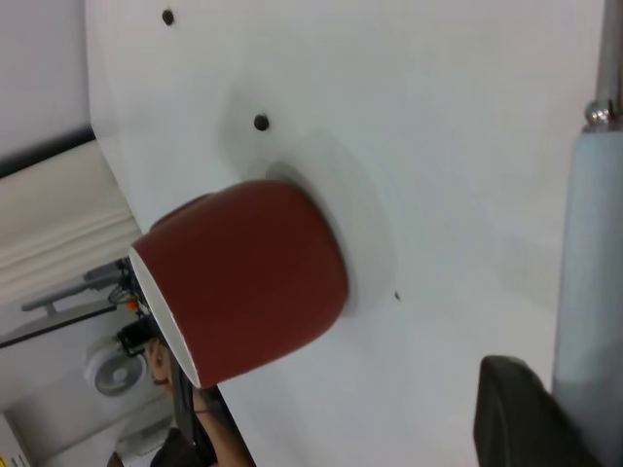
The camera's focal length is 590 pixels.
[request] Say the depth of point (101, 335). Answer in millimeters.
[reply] Approx. 2993 millimeters
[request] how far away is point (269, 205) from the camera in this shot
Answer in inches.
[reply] Approx. 11.5 inches
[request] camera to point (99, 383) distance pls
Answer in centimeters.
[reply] Approx. 300.9 centimeters
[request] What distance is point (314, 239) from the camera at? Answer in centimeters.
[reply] Approx. 28.7 centimeters
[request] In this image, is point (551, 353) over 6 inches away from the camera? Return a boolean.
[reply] True
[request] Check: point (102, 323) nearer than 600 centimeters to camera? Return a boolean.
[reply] True
